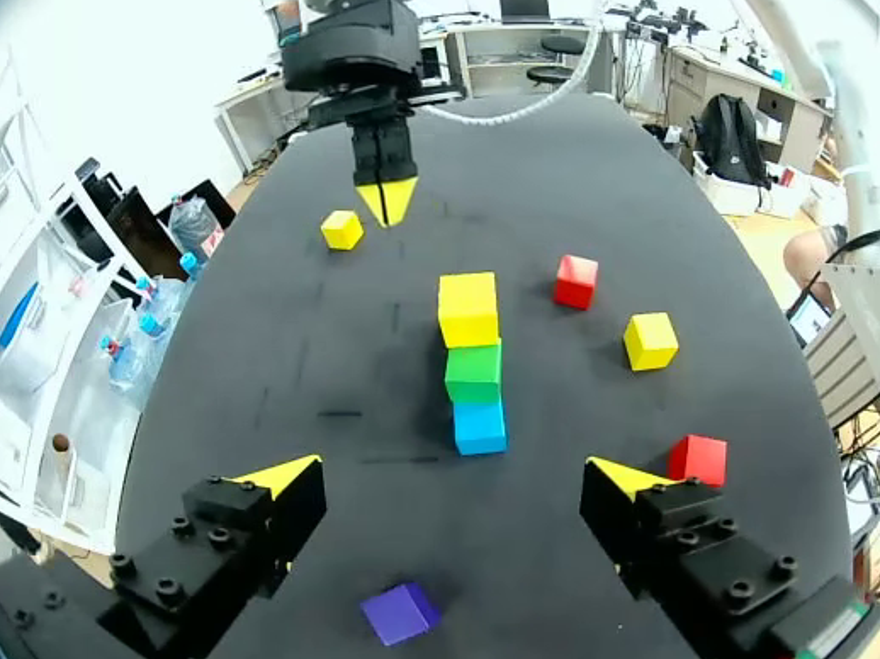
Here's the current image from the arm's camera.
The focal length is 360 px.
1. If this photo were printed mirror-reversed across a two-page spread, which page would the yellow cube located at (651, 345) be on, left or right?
Left
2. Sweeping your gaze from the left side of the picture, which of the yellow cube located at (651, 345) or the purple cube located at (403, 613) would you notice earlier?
The purple cube
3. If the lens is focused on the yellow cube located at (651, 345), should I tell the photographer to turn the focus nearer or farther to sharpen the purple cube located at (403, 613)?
Nearer
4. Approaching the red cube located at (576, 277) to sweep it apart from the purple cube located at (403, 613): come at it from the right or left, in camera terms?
Left
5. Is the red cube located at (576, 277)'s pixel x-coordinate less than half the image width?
No
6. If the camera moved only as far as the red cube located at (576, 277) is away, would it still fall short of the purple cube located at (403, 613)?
No
